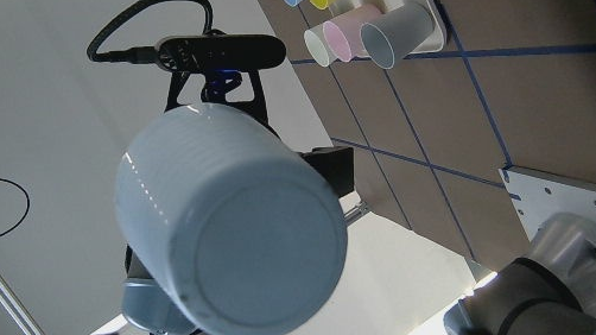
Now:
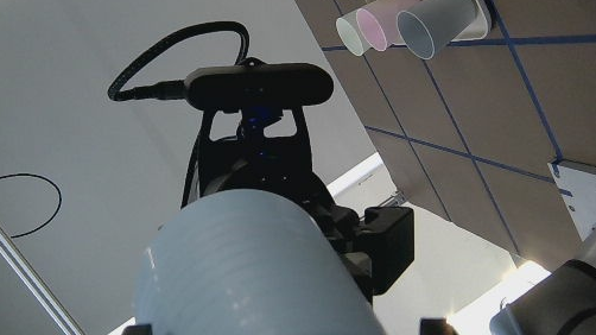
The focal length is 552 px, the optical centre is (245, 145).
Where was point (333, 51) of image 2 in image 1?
[301, 64]
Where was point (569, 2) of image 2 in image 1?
[515, 18]
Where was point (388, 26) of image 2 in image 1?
[353, 38]
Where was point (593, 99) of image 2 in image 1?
[537, 108]
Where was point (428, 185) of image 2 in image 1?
[390, 195]
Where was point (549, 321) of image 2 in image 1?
[496, 314]
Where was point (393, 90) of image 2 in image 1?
[358, 102]
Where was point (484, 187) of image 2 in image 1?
[442, 194]
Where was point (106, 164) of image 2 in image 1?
[75, 173]
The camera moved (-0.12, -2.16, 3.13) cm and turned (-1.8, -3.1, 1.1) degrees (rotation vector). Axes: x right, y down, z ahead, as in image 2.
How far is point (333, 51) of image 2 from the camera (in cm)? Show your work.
Match in image 1: (301, 64)
Lens distortion: small
With the camera's turn undone = (301, 64) rotated by (1.8, 3.1, -1.1) degrees = (330, 44)
Parallax in y = 44 − 51 = -7 px, too small to triangulate
Estimated depth ≈ 134.5 cm
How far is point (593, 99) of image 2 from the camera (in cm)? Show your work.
Match in image 1: (537, 108)
Lens distortion: small
With the camera's turn undone = (537, 108) rotated by (1.8, 3.1, -1.1) degrees = (576, 83)
Parallax in x = 576 − 593 = -17 px
Pixels from centre = 576 − 245 = 331 px
Depth = (focal length × move right − pixels from centre × move ahead) ÷ parallax = (552 × (-0.12) − 331 × 3.13) ÷ (-17) = (-66.24 − 1036.03) ÷ (-17) = -1102.27 ÷ (-17) = 64.8 cm
